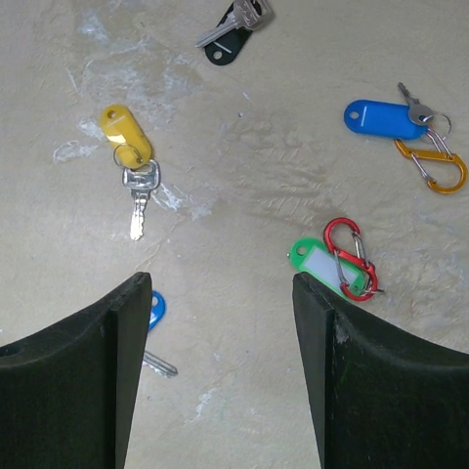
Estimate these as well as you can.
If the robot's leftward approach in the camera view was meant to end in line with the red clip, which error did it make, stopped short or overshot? overshot
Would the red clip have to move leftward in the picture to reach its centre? yes
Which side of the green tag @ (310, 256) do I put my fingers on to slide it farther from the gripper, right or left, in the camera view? left
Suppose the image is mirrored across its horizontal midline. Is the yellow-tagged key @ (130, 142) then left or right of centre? left
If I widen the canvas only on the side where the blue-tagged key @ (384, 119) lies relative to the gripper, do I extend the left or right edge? right
